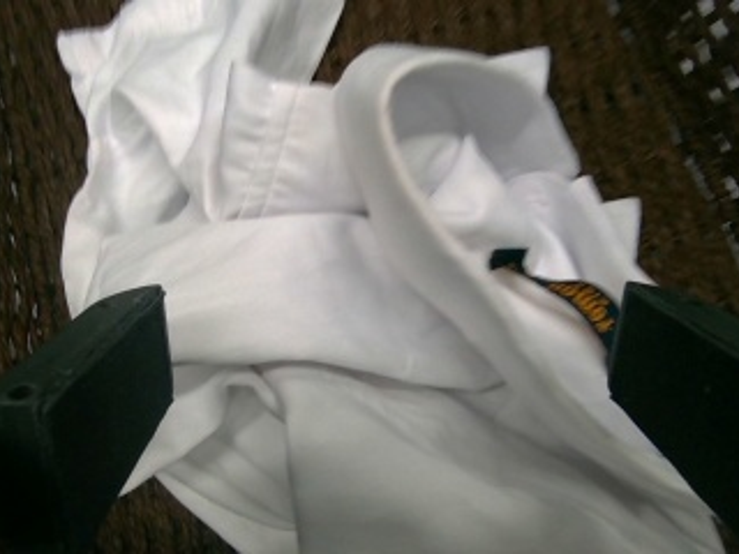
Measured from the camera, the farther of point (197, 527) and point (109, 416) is point (197, 527).
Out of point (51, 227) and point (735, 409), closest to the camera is point (735, 409).
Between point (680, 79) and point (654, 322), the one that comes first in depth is point (654, 322).
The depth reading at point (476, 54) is 19.5 centimeters.
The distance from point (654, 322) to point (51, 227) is 21.3 centimeters.
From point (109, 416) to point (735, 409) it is 8.8 centimeters.
